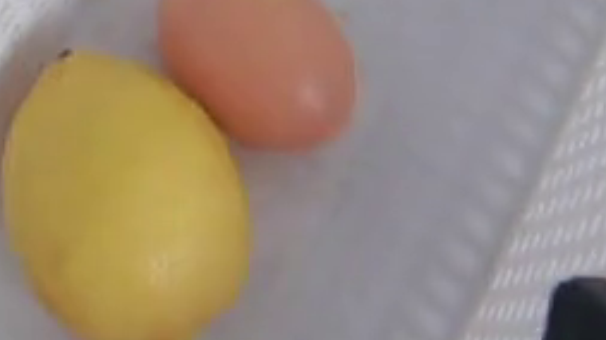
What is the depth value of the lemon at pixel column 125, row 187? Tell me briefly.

Around 25.6 cm.

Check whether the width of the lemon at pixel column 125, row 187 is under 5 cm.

No

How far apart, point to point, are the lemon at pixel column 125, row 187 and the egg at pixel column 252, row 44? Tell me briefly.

Looks like 5.0 cm.

